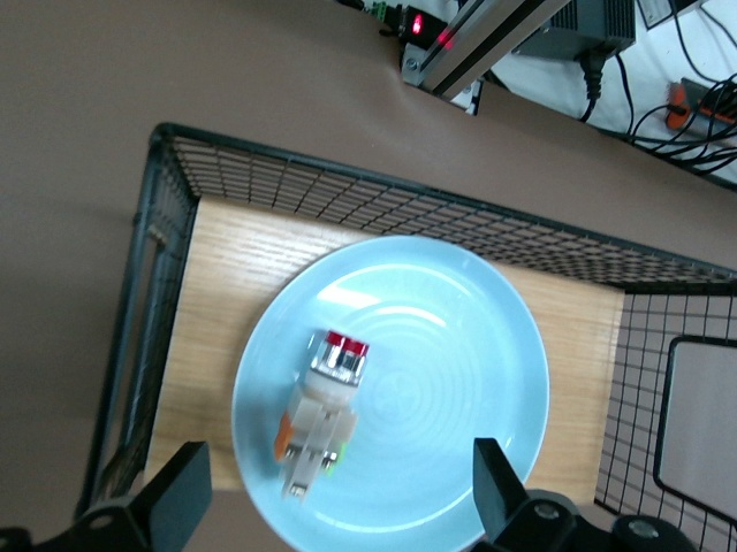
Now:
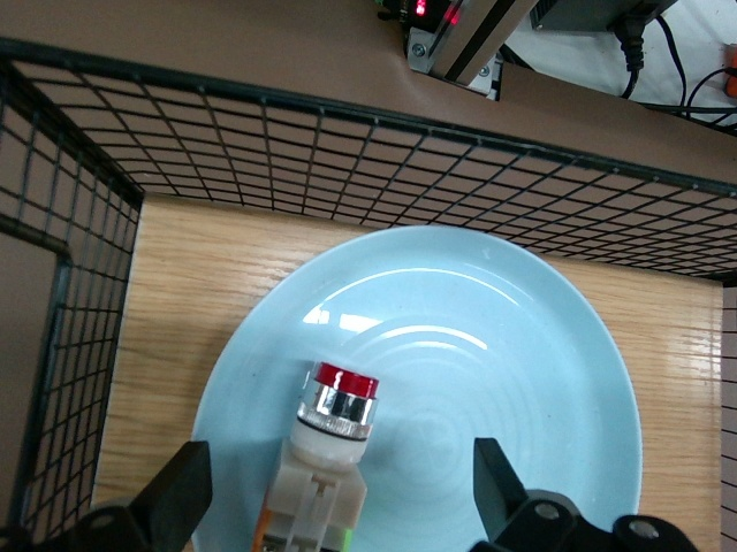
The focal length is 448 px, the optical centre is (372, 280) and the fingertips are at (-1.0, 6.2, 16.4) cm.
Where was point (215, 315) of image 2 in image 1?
[250, 290]
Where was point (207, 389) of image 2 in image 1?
[248, 345]
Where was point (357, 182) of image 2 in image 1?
[368, 207]
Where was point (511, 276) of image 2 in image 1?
[470, 277]
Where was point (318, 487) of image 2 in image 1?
[326, 414]
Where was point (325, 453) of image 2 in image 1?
[330, 392]
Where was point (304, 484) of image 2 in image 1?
[317, 412]
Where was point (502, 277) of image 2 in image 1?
[463, 277]
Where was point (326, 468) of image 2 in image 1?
[331, 402]
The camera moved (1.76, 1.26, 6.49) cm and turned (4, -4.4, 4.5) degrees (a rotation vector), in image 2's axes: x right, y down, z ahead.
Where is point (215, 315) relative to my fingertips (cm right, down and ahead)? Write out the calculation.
Match in image 1: (250, 290)
Lens distortion: small
Corrected for the turn = (250, 290) rotated by (-4, 4.4, -4.5) degrees = (288, 329)
Shift in x = 288 − 215 = 73 px
Pixels from centre = 288 − 372 = -84 px
Depth = (focal length × move right − pixels from centre × move ahead) / shift = (448 × 1.76 − (-84) × 6.49) / 73 = (788.48 − (-545.16)) / 73 = 1333.64 / 73 = 18.3 cm
Right of the camera = (x − centre x) × depth / focal length = (215 − 372) × 18.3 / 448 = -6.4 cm
Down from the camera = (y − centre y) × depth / focal length = (315 − 280) × 18.3 / 448 = 1.4 cm
Offset = (right, down, depth) − fingertips = (-6.4, 1.4, 18.3) − (-1.0, 6.2, 16.4) = (-5.4, -4.8, 1.9) cm
Is that point where the fingertips would close? no
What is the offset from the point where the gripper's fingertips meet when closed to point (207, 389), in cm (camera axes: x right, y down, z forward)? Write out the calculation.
Match in image 1: (248, 345)
Lens distortion: small
Corrected for the turn = (248, 345) rotated by (-4, 4.4, -4.5) degrees = (290, 384)
Shift in x = 290 − 207 = 83 px
Pixels from centre = 290 − 372 = -82 px
Depth = (focal length × move right − pixels from centre × move ahead) / shift = (448 × 1.76 − (-82) × 6.49) / 83 = (788.48 − (-532.18)) / 83 = 1320.66 / 83 = 15.9 cm
Right of the camera = (x − centre x) × depth / focal length = (207 − 372) × 15.9 / 448 = -5.9 cm
Down from the camera = (y − centre y) × depth / focal length = (389 − 280) × 15.9 / 448 = 3.9 cm
Offset = (right, down, depth) − fingertips = (-5.9, 3.9, 15.9) − (-1.0, 6.2, 16.4) = (-4.9, -2.3, -0.5) cm
Is that point where the fingertips would close? no
